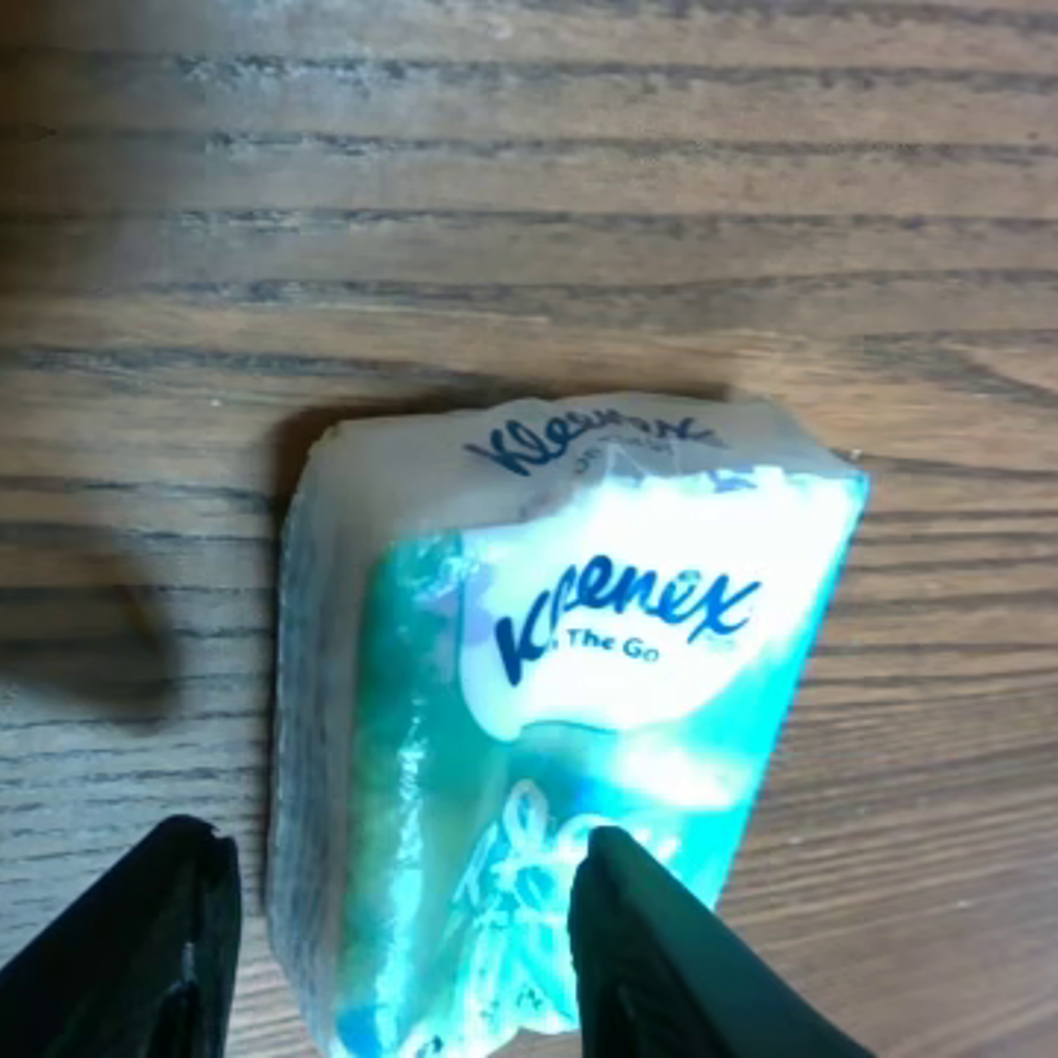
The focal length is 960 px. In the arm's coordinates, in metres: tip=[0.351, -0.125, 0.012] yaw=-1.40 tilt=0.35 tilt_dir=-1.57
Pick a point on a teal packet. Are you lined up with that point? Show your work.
Teal packet: at (565, 556)
Where the gripper would land: (386, 869)
Gap right in the picture ≈ 0.014 m
Gap up in the picture ≈ 0.035 m
Picture right, in the arm's axes = (cos(yaw), sin(yaw)) = (cos(-1.40), sin(-1.40)) = (0.170, -0.985)
Picture up, in the arm's axes = (-sin(yaw), cos(yaw)) = (0.985, 0.170)
Move = gap right × picture right + gap up × picture up = 0.014 × (0.170, -0.985) + 0.035 × (0.985, 0.170) = (0.037, -0.008) m
Target = tip + move = (0.351, -0.125) + (0.037, -0.008) = (0.388, -0.133) m
Distance to move = √(0.037² + (-0.008)²) = 0.038 m
Lined up (within 0.02 m)? 0.038 ≥ 0.02, so no
